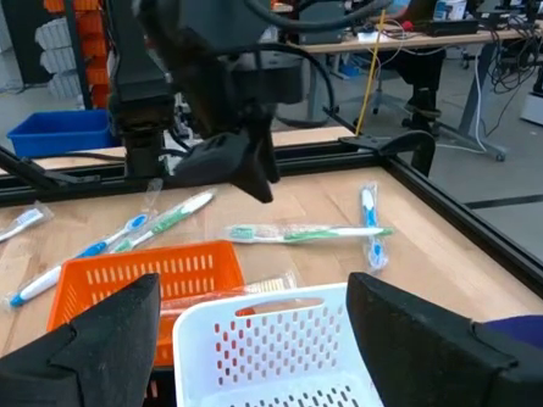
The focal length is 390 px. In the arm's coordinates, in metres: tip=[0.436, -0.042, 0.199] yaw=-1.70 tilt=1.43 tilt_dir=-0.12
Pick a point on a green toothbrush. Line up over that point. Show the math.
Green toothbrush: at (197, 201)
Going straight down, the gripper lands: below the picture
Error right in the picture ≈ -0.045 m
Error up in the picture ≈ 0.390 m
Picture right, in the arm's axes = (cos(yaw), sin(yaw)) = (cos(-1.70), sin(-1.70)) = (-0.129, -0.992)
Picture up, in the arm's axes = (-sin(yaw), cos(yaw)) = (0.992, -0.129)
Move = error right * picture right + error up * picture up = -0.045 * (-0.129, -0.992) + 0.390 * (0.992, -0.129) = (0.393, -0.006) m
Target = tip + move = (0.436, -0.042) + (0.393, -0.006) = (0.829, -0.048) m
Distance to move = sqrt(0.393^2 + (-0.006)^2) = 0.393 m
Lined up before moving (within 0.02 m)? 0.393 >= 0.02, so no
